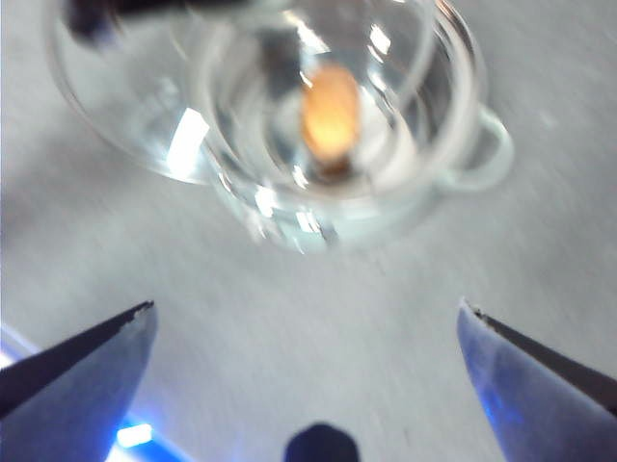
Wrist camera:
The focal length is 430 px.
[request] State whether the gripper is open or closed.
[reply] The gripper is open.
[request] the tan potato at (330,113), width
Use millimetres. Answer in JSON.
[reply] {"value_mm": 53}
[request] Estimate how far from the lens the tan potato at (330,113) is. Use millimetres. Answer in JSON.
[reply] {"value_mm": 387}
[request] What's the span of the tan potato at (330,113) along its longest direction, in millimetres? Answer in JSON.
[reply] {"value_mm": 92}
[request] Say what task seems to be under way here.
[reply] A glass lid is apparently being put on or taken off a pot.
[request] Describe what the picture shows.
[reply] A blurry view from above shows a shiny pot with an orange oval object inside and a clear lid tilted beside it, on a grey surface.
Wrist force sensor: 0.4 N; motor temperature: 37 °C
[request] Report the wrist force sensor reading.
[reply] The wrist force sensor reads 0.4 N.
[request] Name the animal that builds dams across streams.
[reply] The beaver
